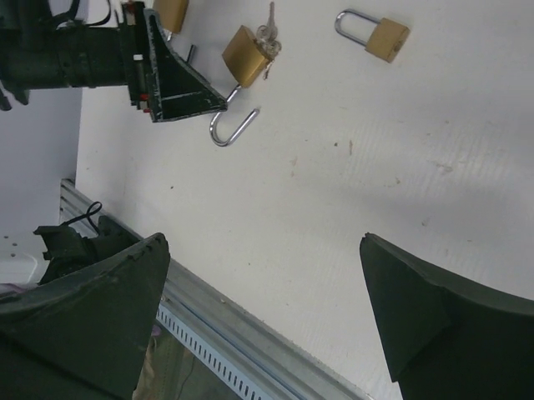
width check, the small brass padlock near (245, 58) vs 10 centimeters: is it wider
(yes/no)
No.
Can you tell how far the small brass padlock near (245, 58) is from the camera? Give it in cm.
37.5
